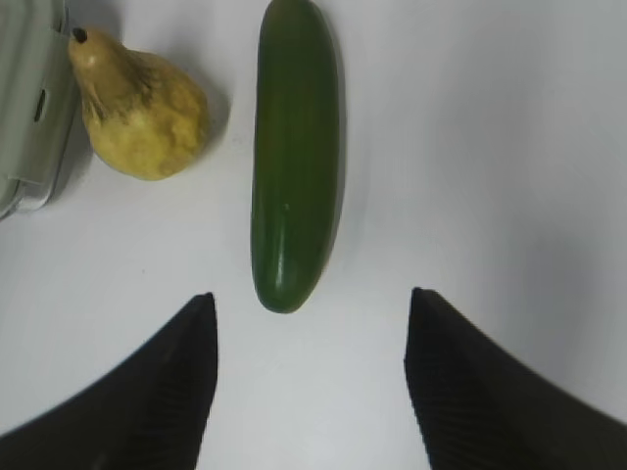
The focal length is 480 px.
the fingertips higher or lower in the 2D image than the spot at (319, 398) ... higher
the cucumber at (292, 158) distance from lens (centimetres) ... 25.0
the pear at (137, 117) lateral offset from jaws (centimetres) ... left by 8.5
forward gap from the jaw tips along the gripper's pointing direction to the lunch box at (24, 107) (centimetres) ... 16.4
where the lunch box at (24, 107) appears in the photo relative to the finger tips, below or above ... above
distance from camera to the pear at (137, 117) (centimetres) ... 24.4
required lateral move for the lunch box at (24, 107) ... left
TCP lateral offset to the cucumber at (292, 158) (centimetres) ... left by 0.7
